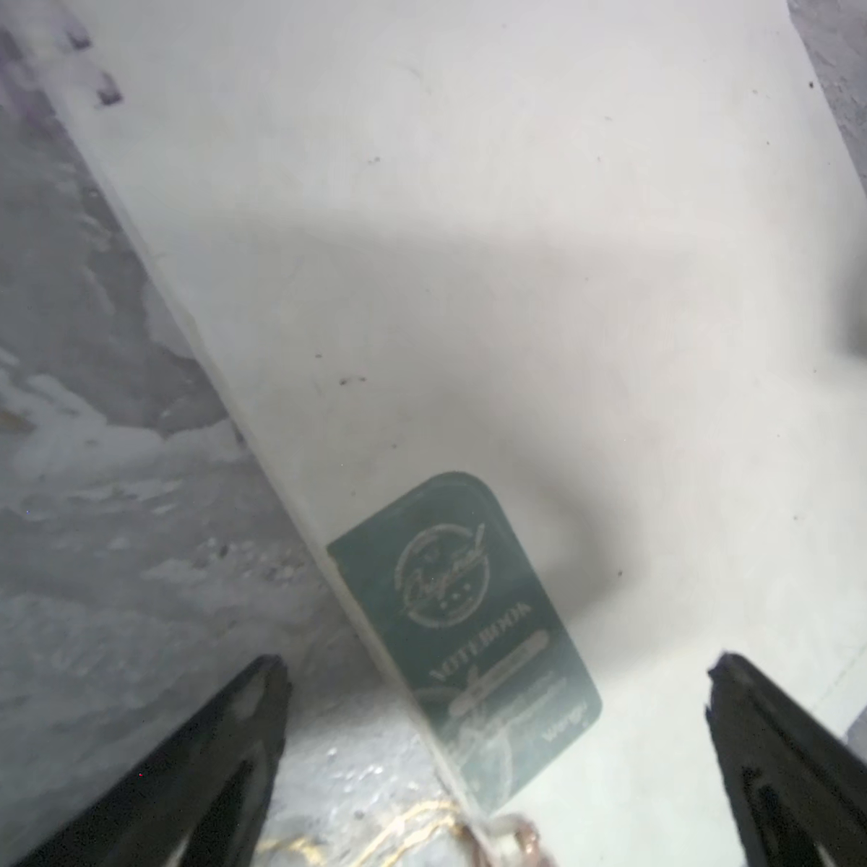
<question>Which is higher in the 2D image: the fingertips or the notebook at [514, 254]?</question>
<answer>the notebook at [514, 254]</answer>
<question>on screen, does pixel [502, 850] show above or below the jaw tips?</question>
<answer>below</answer>
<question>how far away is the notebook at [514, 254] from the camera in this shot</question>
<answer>11.3 cm</answer>
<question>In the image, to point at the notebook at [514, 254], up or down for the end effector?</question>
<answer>up</answer>
